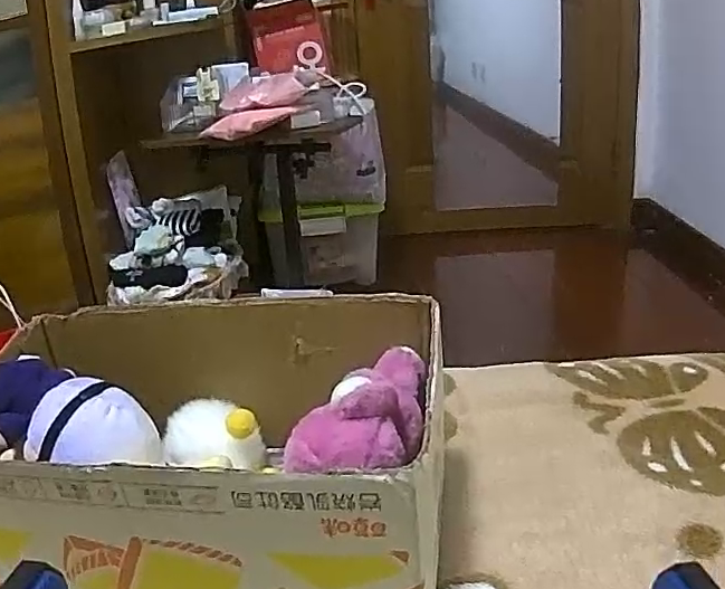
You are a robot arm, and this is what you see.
Prompt: Roughly how far is the point at 604,311 from the point at 177,75 in the actual scene? (in m)
Response: Approximately 1.16 m.

Prompt: Distance from camera: which is greater, the point at 633,442 or the point at 240,191?
Response: The point at 240,191.

Prompt: What distance is the point at 219,214 from the camera at? (in m)
Response: Approximately 1.53 m.

Prompt: Could you estimate how far the point at 370,174 is from the camera? (in m)
Response: Approximately 1.60 m.

Prompt: Could you estimate how far the point at 604,311 is from the camera? (in m)
Response: Approximately 1.64 m.

